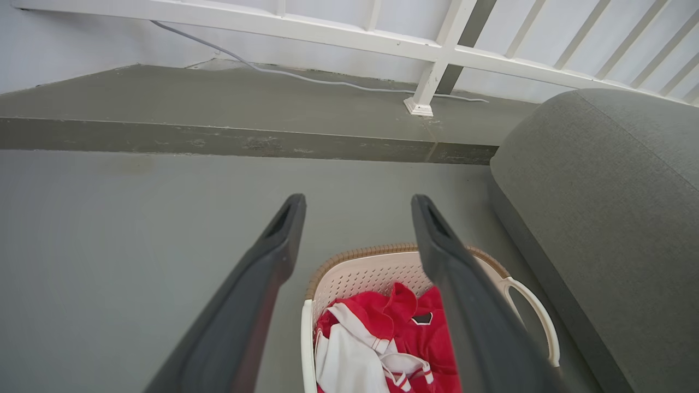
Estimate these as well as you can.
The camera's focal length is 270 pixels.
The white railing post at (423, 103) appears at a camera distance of 73.6 cm.
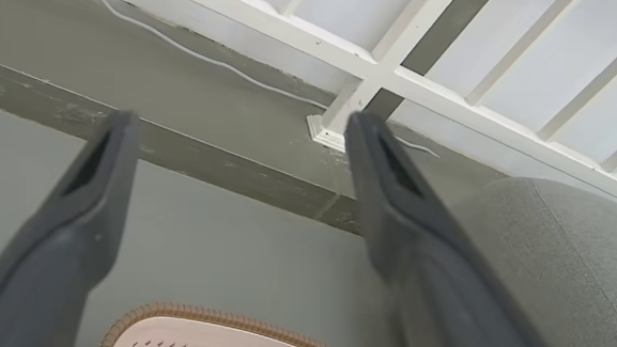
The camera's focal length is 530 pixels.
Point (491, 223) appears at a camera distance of 69.2 cm.
